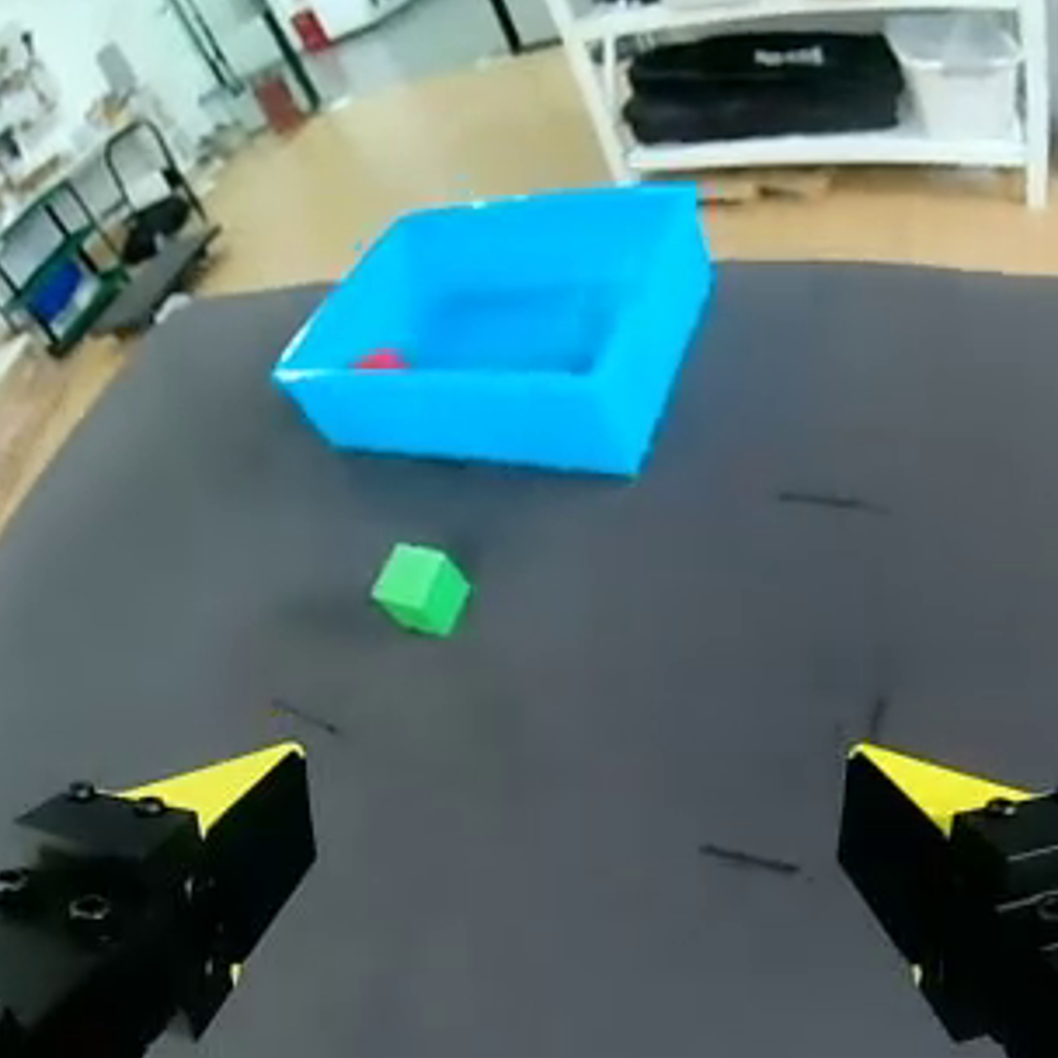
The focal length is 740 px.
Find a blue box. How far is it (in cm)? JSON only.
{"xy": [527, 321], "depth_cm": 47.9}
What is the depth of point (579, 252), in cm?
45.5
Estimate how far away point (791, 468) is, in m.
0.345
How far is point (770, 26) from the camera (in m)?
1.700
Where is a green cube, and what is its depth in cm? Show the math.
Position in the image: (419, 589)
Edges: (382, 569), (460, 607)
Span in the image = sqrt((460 - 382)**2 + (607 - 569)**2) = 87 px
Real span ~ 4.2 cm
Distance from the camera = focal length * real span / span in the image = 740 * 4.2 / 87 = 35.7 cm
